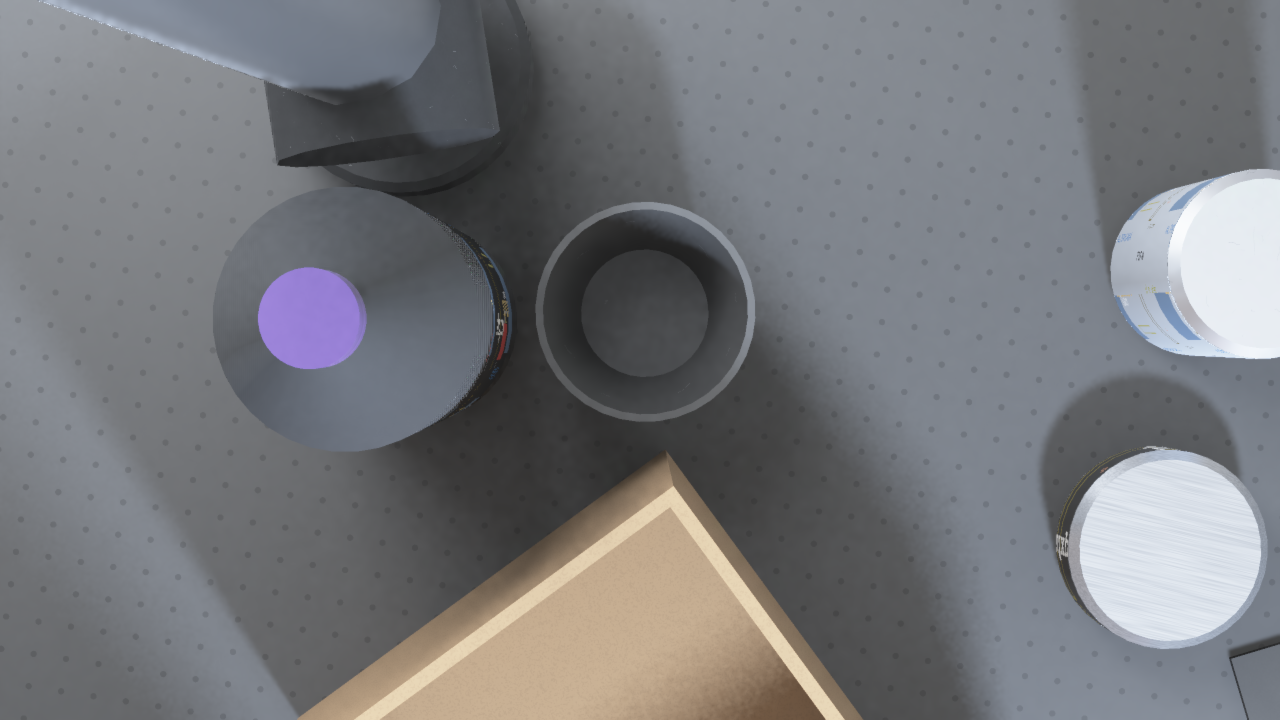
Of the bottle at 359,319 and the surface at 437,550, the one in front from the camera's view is the bottle at 359,319.
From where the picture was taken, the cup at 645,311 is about ninety-four centimetres away.
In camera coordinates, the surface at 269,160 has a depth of ninety-five centimetres.
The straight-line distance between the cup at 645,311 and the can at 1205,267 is twenty-four centimetres.
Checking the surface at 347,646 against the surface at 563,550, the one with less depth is the surface at 563,550.
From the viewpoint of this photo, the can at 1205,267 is eighty-four centimetres away.
